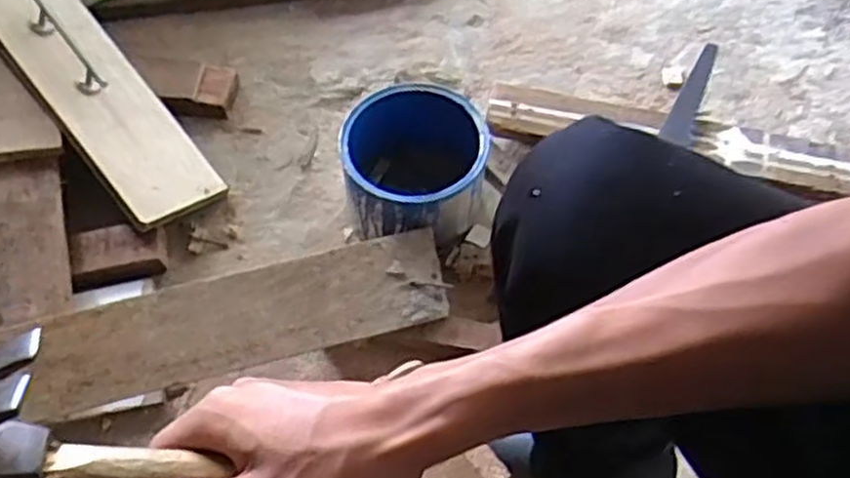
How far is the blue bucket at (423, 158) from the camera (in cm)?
86.2
